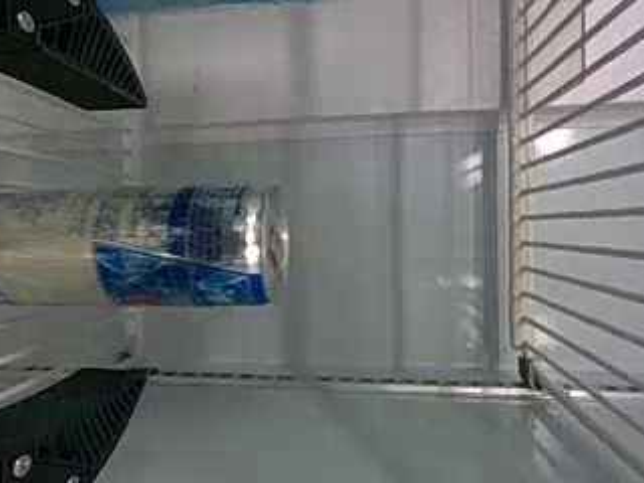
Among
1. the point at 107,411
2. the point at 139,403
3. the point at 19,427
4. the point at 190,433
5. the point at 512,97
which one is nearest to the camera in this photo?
the point at 19,427

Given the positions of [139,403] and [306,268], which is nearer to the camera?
[139,403]

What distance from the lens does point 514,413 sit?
0.26 metres

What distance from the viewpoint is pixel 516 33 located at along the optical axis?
293mm

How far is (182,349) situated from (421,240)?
0.20 meters

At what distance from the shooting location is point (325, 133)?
1.070 ft

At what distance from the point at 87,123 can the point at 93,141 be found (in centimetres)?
1.2

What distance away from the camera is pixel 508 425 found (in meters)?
0.24

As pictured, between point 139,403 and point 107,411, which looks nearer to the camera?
point 107,411

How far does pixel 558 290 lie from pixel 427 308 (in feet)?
0.30

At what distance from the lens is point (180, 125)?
331 mm

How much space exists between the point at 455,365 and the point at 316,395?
0.11m

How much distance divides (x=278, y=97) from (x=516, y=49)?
0.544 feet

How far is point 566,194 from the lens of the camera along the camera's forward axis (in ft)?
1.04

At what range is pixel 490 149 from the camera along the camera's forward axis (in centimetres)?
31.9

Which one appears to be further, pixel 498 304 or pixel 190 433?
pixel 498 304

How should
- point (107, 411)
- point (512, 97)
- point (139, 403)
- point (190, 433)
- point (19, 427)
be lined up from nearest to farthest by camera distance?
point (19, 427)
point (107, 411)
point (190, 433)
point (139, 403)
point (512, 97)

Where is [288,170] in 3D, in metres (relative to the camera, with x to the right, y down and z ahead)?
(-0.025, -0.054, 0.329)

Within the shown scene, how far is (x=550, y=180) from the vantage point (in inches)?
12.46

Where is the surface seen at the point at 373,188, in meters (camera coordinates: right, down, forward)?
(0.038, -0.040, 0.327)

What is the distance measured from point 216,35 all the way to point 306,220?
0.16 m

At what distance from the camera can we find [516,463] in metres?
0.20

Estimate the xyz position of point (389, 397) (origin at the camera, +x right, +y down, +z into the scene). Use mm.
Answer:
(43, 101, 286)
